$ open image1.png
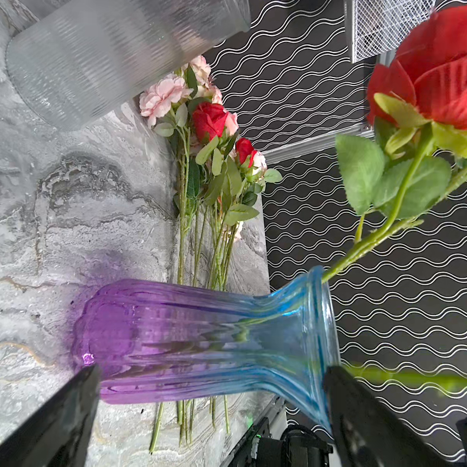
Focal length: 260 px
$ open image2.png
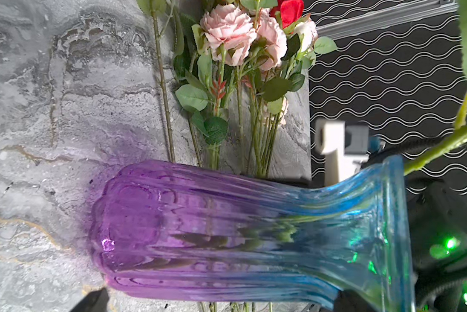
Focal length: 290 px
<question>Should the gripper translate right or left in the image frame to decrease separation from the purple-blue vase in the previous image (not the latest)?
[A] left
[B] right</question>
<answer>A</answer>
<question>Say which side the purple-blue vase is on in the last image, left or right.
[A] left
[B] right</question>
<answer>A</answer>
